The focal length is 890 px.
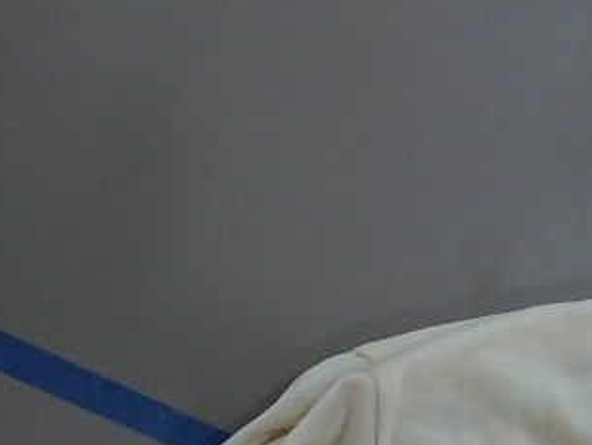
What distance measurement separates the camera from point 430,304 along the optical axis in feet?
0.956

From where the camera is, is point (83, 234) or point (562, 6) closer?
point (83, 234)

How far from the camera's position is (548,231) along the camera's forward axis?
0.314m

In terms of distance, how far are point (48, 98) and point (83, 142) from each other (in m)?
0.017

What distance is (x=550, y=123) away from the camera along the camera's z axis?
0.327 metres

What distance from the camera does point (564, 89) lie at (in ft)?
1.095

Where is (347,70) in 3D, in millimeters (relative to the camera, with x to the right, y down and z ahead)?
(18, -52, 308)

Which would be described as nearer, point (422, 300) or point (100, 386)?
point (100, 386)

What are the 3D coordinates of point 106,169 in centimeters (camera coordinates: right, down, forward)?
(-5.6, -1.6, 27.2)

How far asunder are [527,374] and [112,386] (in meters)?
0.133

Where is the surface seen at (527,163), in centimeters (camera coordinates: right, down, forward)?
(8.4, -2.1, 31.8)

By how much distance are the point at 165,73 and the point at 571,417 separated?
174 mm

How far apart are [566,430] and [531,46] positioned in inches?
5.66

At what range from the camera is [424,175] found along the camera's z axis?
304 mm

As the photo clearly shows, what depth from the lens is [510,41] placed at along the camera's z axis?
332mm

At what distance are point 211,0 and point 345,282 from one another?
10.3 centimetres

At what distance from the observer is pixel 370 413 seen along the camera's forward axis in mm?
271

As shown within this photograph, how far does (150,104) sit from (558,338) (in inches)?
6.11

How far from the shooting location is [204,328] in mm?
267

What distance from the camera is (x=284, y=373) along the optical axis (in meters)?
0.270

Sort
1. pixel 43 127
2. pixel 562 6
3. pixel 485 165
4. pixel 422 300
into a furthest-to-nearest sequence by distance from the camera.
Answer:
pixel 562 6 → pixel 485 165 → pixel 422 300 → pixel 43 127

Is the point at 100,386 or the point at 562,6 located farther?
the point at 562,6

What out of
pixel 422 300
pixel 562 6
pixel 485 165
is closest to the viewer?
pixel 422 300
